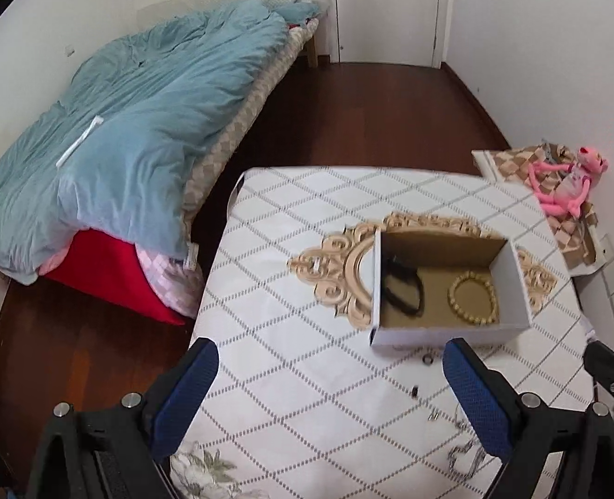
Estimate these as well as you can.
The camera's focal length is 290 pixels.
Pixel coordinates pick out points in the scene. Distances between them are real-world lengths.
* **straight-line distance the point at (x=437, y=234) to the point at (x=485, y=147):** 1.267 m
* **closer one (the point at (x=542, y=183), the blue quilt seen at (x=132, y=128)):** the blue quilt seen at (x=132, y=128)
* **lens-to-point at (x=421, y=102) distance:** 1.473 m
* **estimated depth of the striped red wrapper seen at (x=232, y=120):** no striped red wrapper in view
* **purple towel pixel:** not in frame
